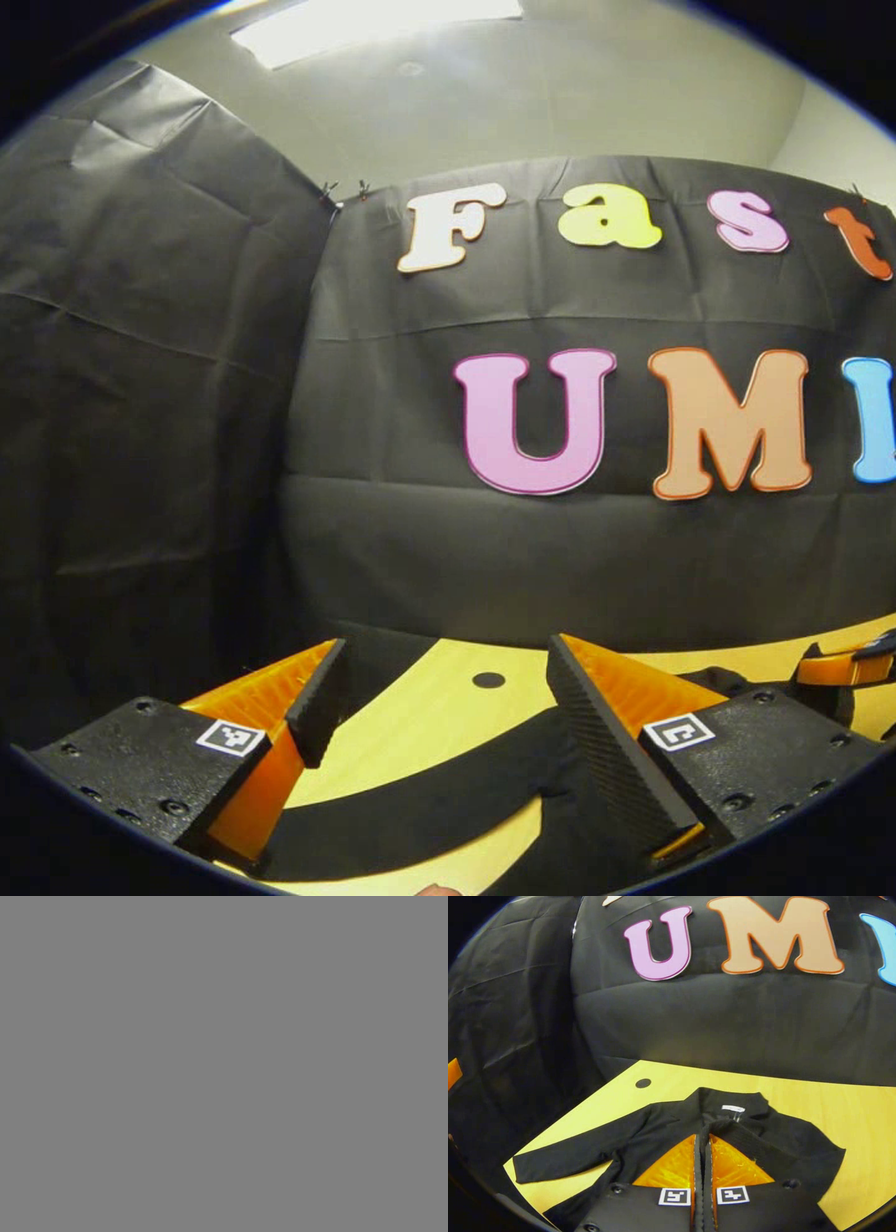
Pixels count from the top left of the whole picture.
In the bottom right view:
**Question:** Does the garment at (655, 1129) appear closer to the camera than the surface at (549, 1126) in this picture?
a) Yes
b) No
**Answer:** a) Yes

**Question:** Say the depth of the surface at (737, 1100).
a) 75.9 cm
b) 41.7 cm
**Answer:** b) 41.7 cm

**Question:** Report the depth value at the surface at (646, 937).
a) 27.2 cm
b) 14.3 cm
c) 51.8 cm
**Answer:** c) 51.8 cm

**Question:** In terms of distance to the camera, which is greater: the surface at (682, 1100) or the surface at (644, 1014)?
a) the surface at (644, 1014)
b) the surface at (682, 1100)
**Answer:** a) the surface at (644, 1014)

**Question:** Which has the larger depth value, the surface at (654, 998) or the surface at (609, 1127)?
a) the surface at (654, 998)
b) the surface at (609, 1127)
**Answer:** a) the surface at (654, 998)

